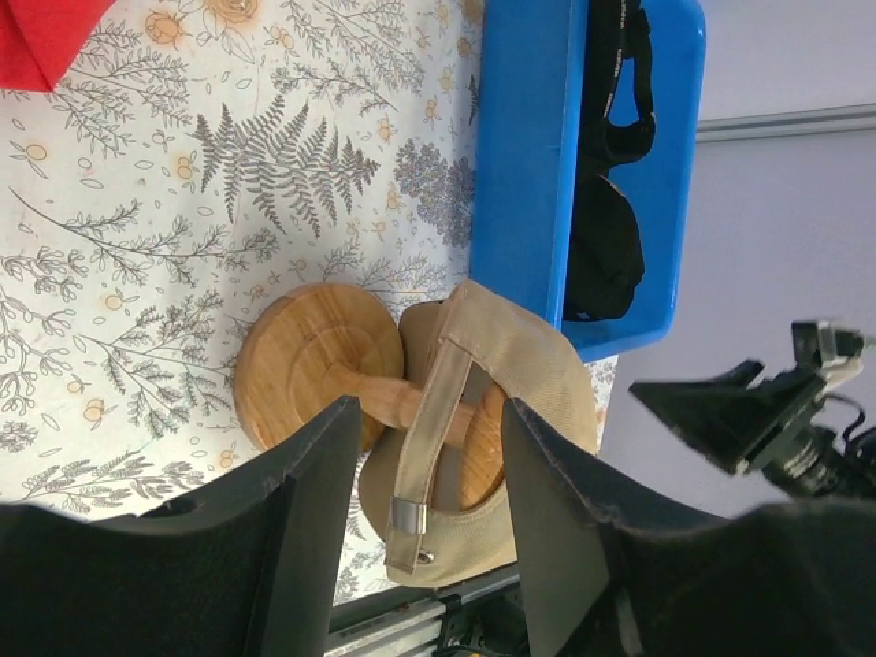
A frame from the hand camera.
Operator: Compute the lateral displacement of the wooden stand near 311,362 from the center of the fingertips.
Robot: 0.095 m left.
